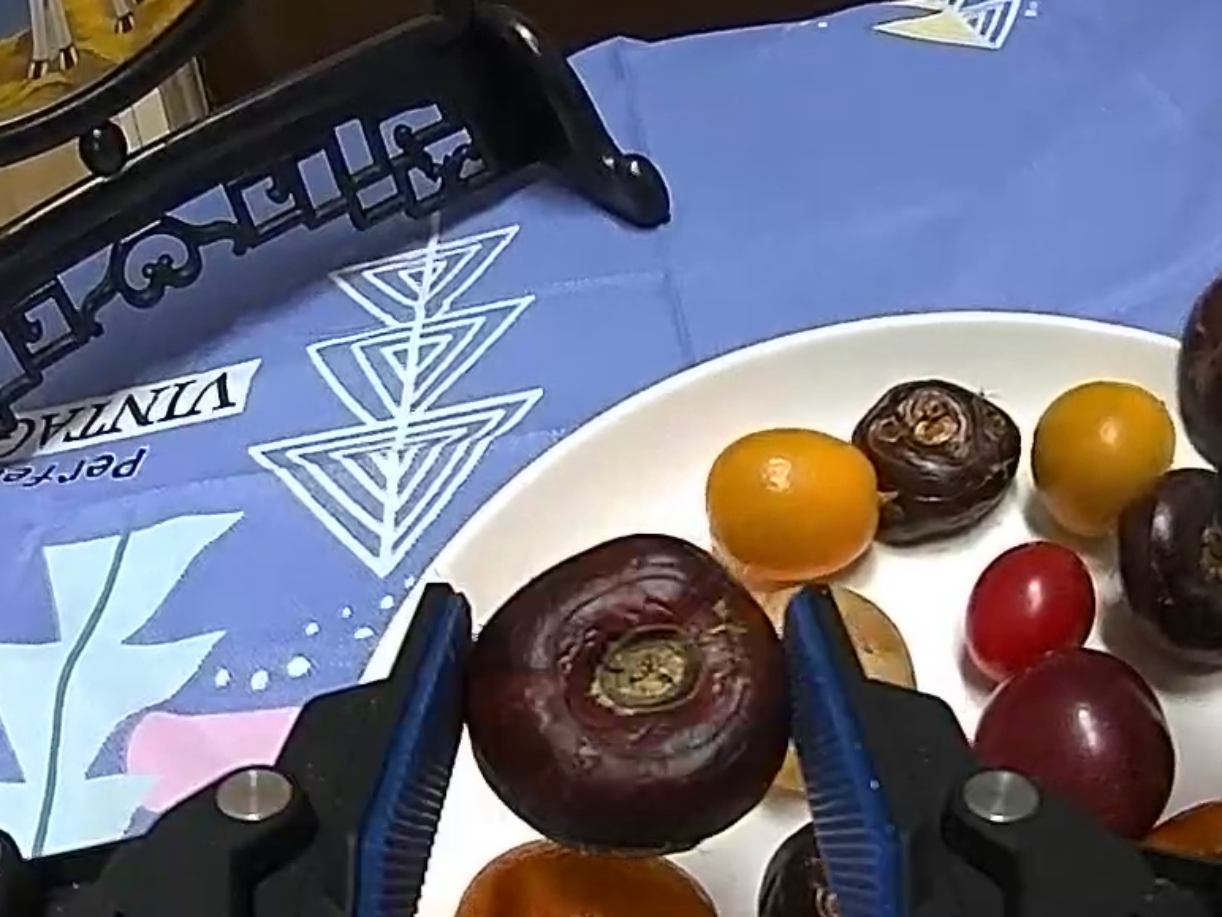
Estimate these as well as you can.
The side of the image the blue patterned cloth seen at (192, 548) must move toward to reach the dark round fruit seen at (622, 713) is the right.
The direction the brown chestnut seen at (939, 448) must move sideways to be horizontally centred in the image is left.
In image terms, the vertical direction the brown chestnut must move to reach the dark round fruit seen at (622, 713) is down.
